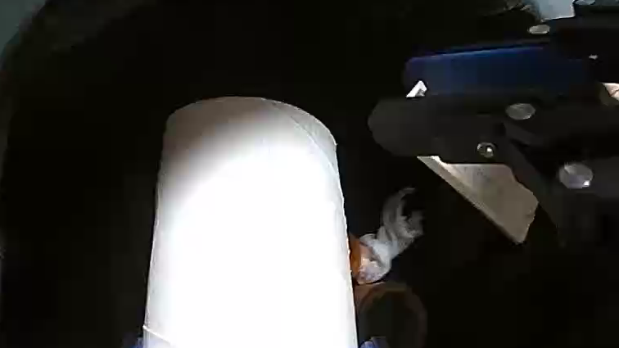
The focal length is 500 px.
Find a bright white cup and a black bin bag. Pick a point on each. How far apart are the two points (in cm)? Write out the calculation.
Bright white cup: pixel (250, 271), depth ≈ 11.4 cm
Black bin bag: pixel (46, 91), depth ≈ 11.8 cm
Difference in the image plane ≈ 6.9 cm
Depth difference = 11.8 - 11.4 = 0.4 cm
Total distance = sqrt(difference in the image plane^2 + depth difference^2) = sqrt(6.9^2 + 0.4^2) = 6.9 cm
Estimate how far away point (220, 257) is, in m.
0.117
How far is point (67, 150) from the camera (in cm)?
14.7
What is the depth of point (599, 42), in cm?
11.6
